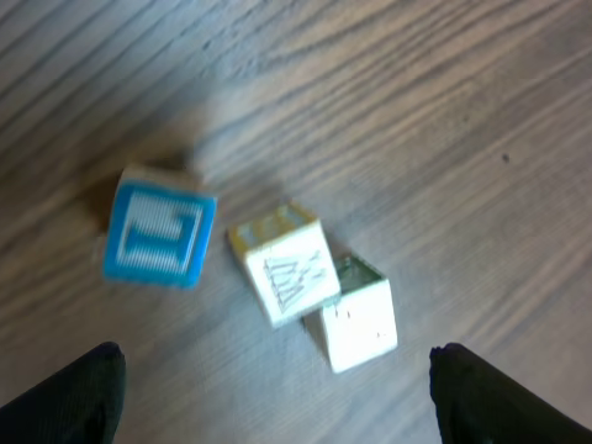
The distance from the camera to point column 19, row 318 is 141 mm.
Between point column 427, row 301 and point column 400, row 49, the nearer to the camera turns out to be point column 400, row 49.
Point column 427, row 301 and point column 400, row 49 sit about 118 mm from each other.
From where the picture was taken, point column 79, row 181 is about 135 mm away.
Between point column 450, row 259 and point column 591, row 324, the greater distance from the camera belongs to point column 591, row 324.
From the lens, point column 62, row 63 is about 124 mm away.
